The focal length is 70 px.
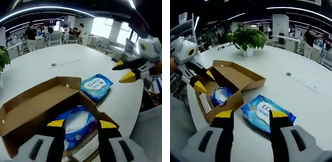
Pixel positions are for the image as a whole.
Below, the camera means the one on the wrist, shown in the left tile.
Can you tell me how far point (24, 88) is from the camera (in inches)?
11.18

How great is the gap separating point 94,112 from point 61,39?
285.9cm

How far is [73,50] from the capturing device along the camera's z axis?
790mm

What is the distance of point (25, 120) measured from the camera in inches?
4.34

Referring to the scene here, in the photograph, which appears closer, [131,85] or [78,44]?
[131,85]

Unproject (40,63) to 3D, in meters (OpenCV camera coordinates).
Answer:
(-0.313, -0.138, 0.476)

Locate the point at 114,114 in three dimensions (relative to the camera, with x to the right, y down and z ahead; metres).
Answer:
(0.138, 0.136, 0.250)

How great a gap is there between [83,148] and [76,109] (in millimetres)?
117

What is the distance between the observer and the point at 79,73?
1.430 feet

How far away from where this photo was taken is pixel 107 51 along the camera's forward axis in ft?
8.537

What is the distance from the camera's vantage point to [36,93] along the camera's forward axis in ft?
0.830

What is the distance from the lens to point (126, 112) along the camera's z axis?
26.1 cm

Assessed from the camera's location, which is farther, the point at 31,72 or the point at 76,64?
the point at 76,64

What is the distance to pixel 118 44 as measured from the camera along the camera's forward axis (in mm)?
3399

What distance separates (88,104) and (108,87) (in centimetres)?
15.0

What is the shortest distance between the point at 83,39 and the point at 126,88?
3.739m

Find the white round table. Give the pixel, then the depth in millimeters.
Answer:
(38,72), 392 millimeters
